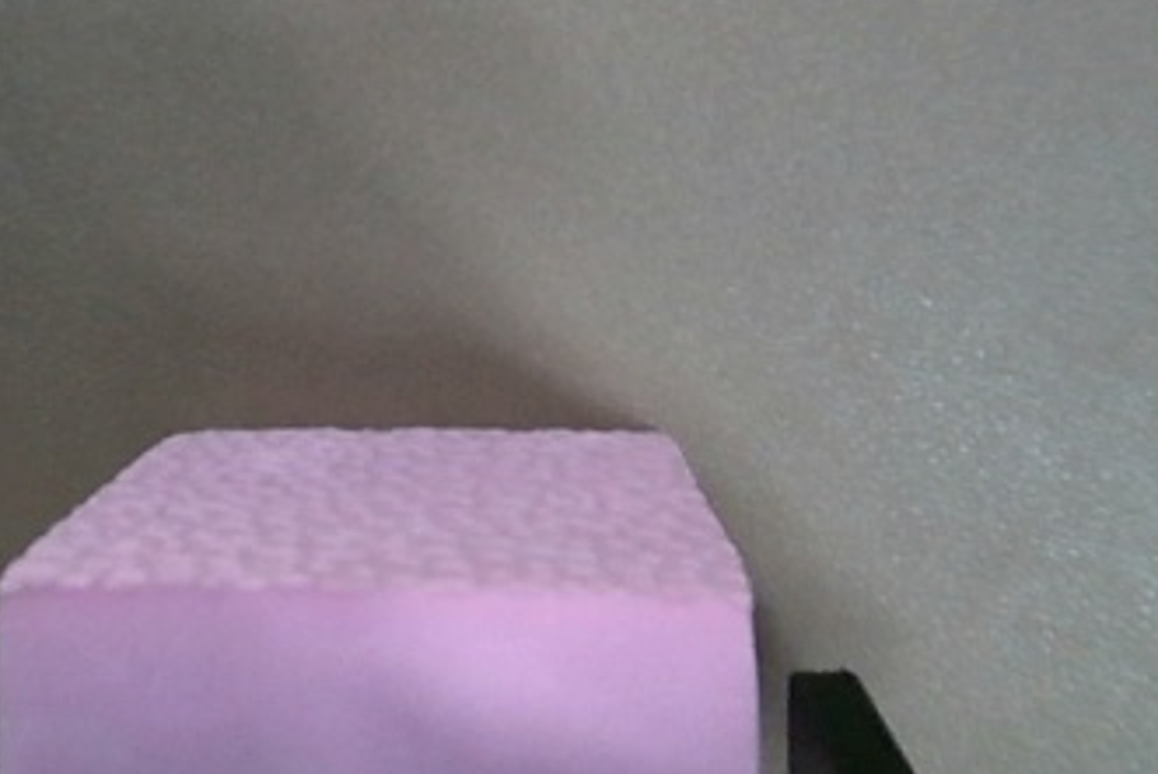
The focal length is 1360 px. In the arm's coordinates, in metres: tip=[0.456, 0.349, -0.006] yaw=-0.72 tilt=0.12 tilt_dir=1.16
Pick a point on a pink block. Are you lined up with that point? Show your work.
Pink block: pixel (379, 716)
Where the gripper would land: (395, 698)
Offset right in the picture ~ 0.005 m
Offset up in the picture ~ 0.020 m
Picture right, in the arm's axes = (cos(yaw), sin(yaw)) = (cos(-0.72), sin(-0.72)) = (0.752, -0.659)
Picture up, in the arm's axes = (-sin(yaw), cos(yaw)) = (0.659, 0.752)
Move = offset right * picture right + offset up * picture up = 0.005 * (0.752, -0.659) + 0.020 * (0.659, 0.752) = (0.017, 0.012) m
New position = tip + move = (0.456, 0.349) + (0.017, 0.012) = (0.473, 0.361) m
Distance to move = sqrt(0.017**2 + 0.012**2) = 0.021 m
Lined up (within 0.02 m)? 0.021 >= 0.02, so no
